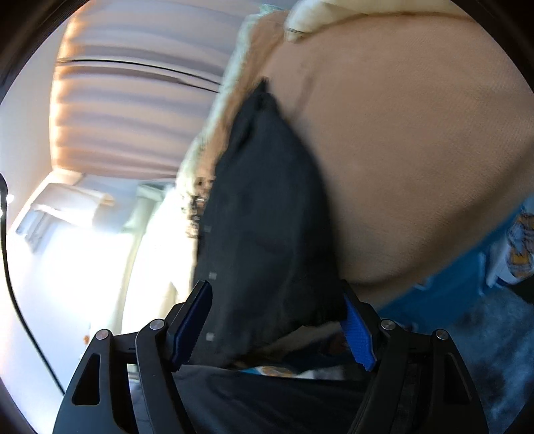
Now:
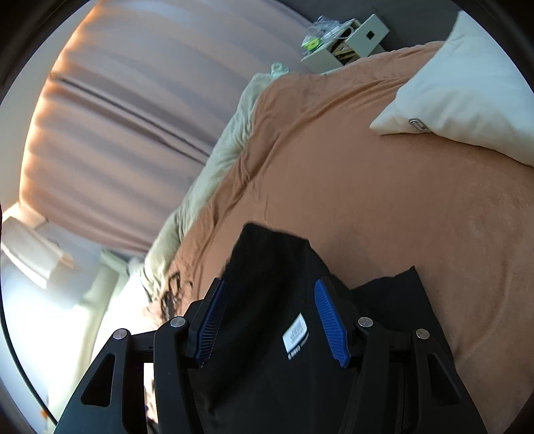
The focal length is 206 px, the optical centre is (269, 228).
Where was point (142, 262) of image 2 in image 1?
[174, 185]
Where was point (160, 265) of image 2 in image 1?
[188, 178]
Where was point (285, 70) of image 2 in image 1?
[272, 9]
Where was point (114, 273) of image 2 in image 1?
[151, 201]
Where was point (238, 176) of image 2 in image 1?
[238, 93]
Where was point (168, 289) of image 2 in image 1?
[194, 194]
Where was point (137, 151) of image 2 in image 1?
[160, 94]
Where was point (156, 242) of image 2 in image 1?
[183, 162]
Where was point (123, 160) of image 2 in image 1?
[149, 104]
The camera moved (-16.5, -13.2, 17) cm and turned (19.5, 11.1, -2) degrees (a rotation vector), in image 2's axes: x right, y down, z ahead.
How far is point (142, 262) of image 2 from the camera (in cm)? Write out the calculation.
Match in image 1: (174, 185)
Lens distortion: too large to triangulate
Depth ≈ 142.4 cm
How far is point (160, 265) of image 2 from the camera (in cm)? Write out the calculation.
Match in image 1: (188, 178)
Lens distortion: too large to triangulate
Depth ≈ 103.3 cm
